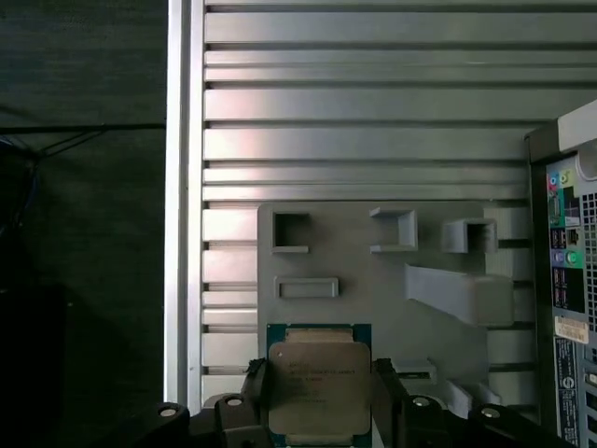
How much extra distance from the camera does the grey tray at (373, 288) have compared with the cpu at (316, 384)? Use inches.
7.8 in
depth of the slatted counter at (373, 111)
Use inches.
14.4 in
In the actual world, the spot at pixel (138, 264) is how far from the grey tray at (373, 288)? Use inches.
40.7 in
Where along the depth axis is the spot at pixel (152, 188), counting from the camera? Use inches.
48.0 in
